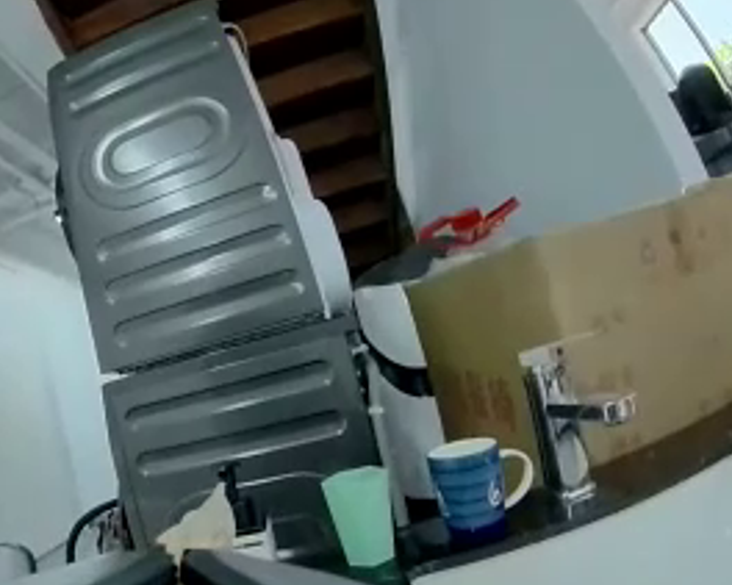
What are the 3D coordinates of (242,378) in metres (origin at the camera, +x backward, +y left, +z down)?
(-0.721, 0.214, 0.154)

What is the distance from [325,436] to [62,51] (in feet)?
5.416

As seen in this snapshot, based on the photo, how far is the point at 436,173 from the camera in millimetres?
2001

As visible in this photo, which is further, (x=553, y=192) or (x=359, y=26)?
(x=359, y=26)

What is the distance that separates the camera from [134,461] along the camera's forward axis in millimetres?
661

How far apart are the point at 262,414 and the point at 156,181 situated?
1.685 feet

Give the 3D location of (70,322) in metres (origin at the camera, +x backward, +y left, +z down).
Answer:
(-2.740, 2.298, 0.202)

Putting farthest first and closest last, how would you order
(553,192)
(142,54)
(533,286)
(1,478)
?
(1,478)
(553,192)
(142,54)
(533,286)

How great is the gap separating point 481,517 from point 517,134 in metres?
1.239

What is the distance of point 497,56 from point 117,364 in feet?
4.497

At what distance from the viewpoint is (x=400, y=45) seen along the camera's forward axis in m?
1.818

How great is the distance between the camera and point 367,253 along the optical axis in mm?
2723

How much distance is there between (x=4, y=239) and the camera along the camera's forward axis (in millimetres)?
2153

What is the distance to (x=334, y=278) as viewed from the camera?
81.1cm

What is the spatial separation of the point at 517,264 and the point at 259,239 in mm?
438

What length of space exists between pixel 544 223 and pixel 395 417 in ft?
2.514

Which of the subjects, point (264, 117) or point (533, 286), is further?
point (264, 117)

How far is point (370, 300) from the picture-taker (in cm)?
152.3

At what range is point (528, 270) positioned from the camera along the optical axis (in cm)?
56.8

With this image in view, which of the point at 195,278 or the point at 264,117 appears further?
the point at 264,117

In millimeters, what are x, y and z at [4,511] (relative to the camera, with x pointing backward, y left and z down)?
(-1470, 1854, 1202)

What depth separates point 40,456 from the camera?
1927mm

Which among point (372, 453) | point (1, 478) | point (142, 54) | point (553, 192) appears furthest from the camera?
point (1, 478)
